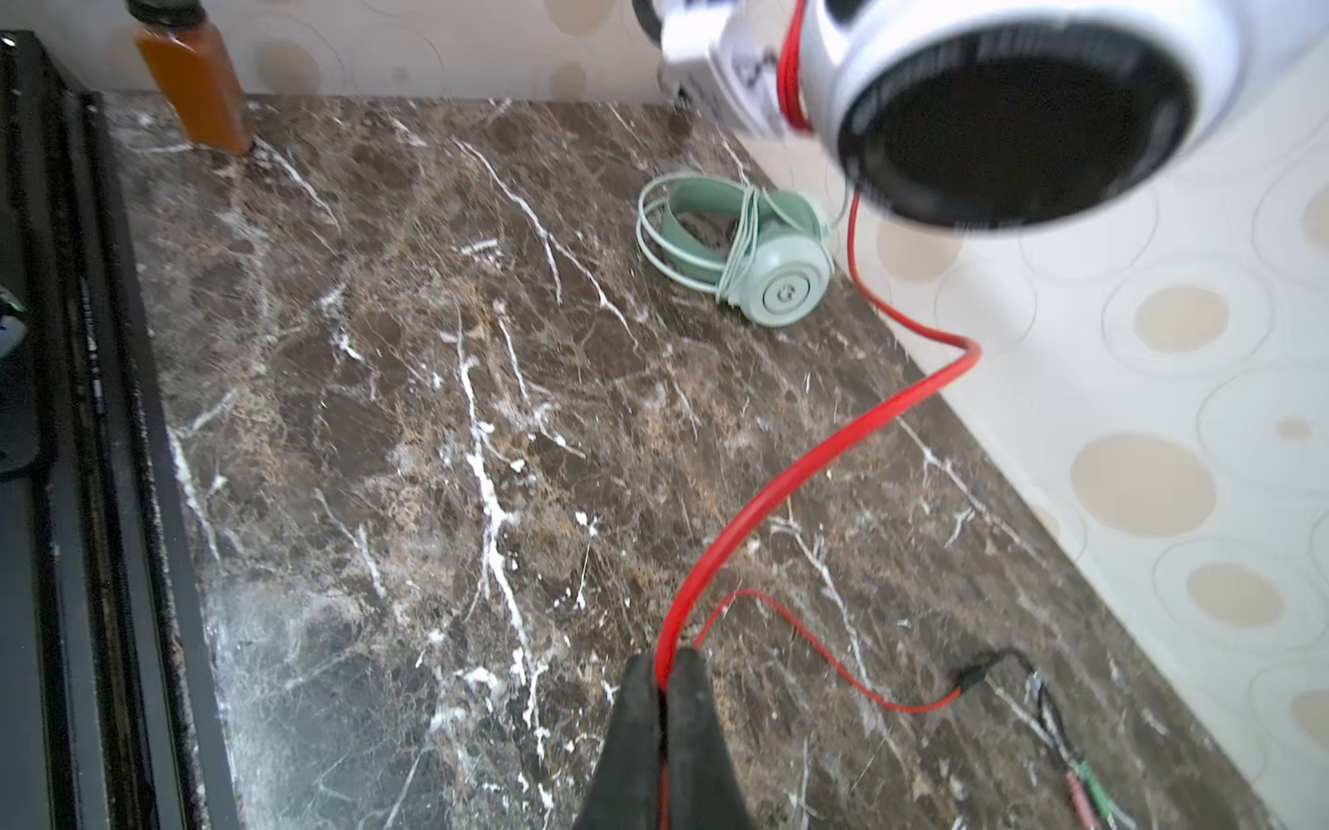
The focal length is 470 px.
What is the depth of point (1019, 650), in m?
0.439
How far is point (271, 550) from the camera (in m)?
0.285
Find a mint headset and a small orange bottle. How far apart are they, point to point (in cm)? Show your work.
Mint headset: at (772, 272), depth ~ 47.0 cm
Small orange bottle: at (182, 47), depth ~ 34.3 cm
Offset across the image ~ 48.1 cm
Depth offset = 47.0 - 34.3 = 12.7 cm
Total distance = sqrt(offset across the image**2 + depth offset**2) = sqrt(48.1**2 + 12.7**2) = 49.7 cm
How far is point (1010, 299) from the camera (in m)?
0.518
